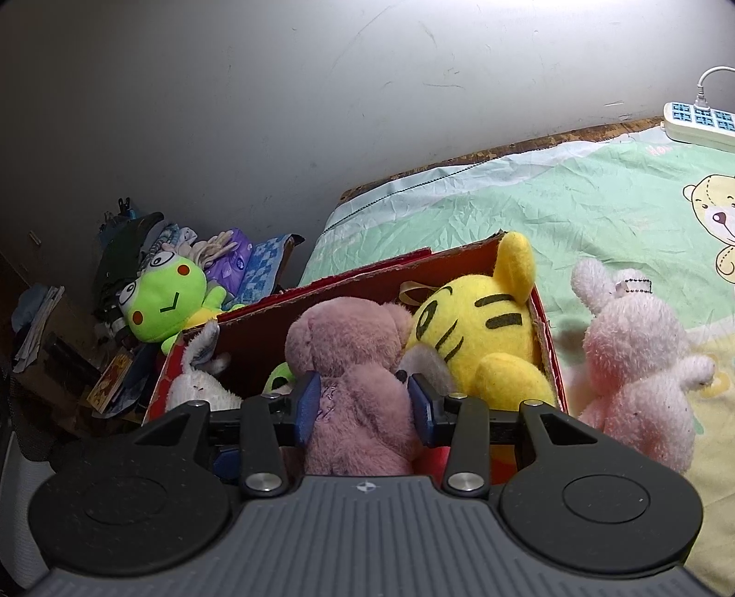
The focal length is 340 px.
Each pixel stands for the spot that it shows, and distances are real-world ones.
As the crow flies, point (349, 112) to point (115, 252) is 56.0 cm.
In the comparison between point (119, 162) and point (394, 316), the closer to the camera is point (394, 316).
The z-distance from the camera to point (646, 338) is 15.8 cm.
The depth gap between point (359, 236) and the farther point (115, 252) is 8.3 cm.
